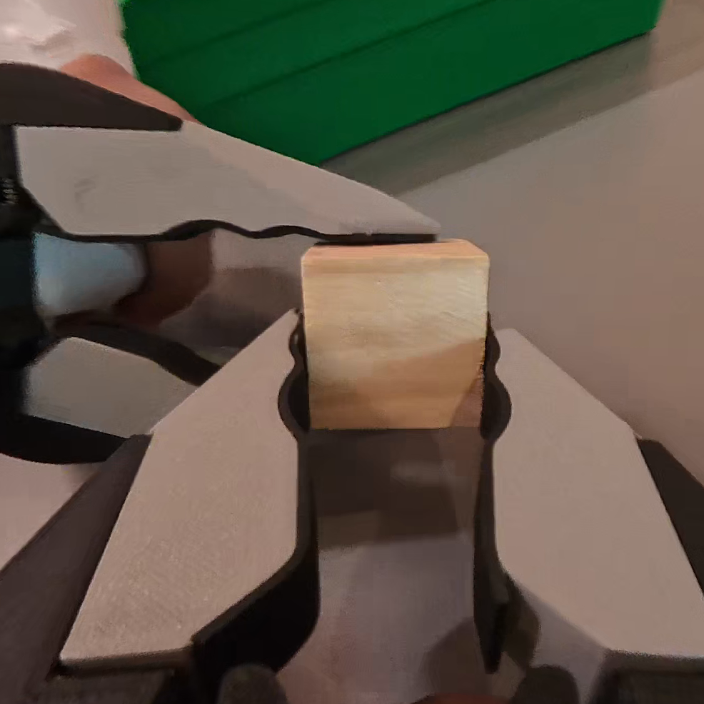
### I'm trying to figure out if pixel x=339, y=62 or pixel x=29, y=215 is closer to the camera. Which?
pixel x=29, y=215

### How far does pixel x=258, y=86 sit from pixel x=194, y=344, in centimeters? Don't use digits.
twelve centimetres

### What is the depth value of pixel x=377, y=547, in centimeters? Don't use digits.
eighteen centimetres

### Is pixel x=313, y=4 or pixel x=335, y=460 the nearer one?
pixel x=335, y=460

### Work out how far pixel x=258, y=86 is from the camera's viewpoint. Give it in centimeters. Don't use digits.
twenty-seven centimetres

### How far does the camera sit from pixel x=194, y=344, in centimeters? Don't use digits.
twenty-six centimetres

